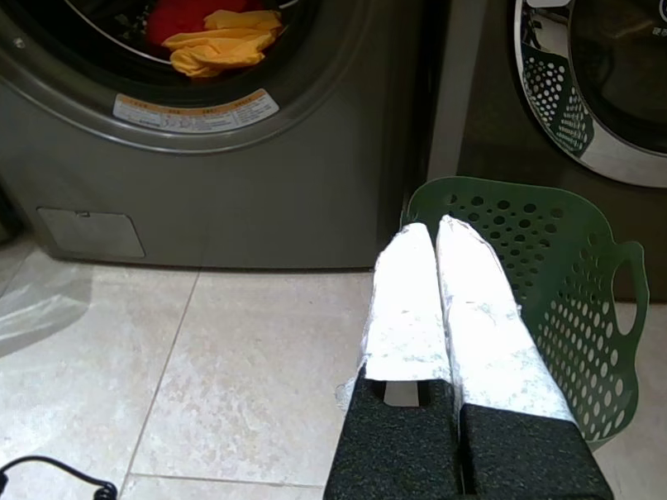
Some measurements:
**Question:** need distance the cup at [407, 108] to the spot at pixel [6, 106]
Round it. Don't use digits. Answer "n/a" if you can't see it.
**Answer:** n/a

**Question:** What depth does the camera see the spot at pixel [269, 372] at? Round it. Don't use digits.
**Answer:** ninety-three centimetres

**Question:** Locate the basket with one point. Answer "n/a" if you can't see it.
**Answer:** [578, 307]

